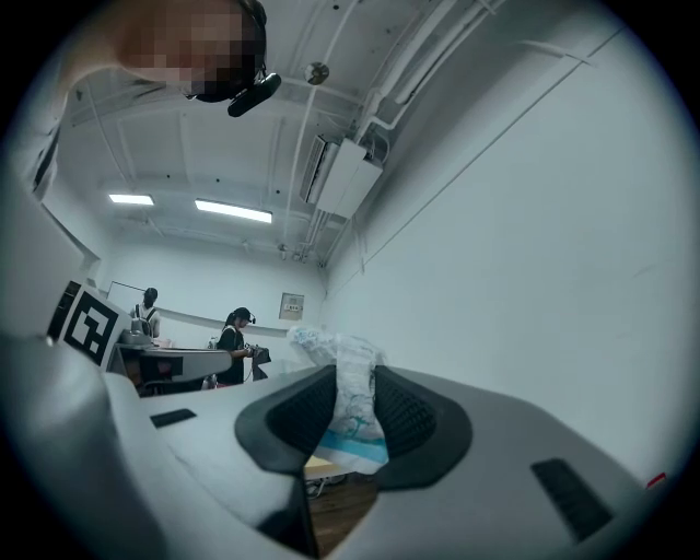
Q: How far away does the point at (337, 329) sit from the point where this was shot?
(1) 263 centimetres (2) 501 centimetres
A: (1) 263 centimetres
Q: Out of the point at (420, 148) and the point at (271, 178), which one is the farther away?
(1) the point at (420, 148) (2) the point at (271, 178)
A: (2) the point at (271, 178)
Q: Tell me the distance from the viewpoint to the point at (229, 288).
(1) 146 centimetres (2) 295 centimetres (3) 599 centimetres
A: (2) 295 centimetres
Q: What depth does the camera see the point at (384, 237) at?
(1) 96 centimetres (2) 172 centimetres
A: (2) 172 centimetres
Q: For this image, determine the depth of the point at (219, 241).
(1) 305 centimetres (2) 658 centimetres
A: (1) 305 centimetres
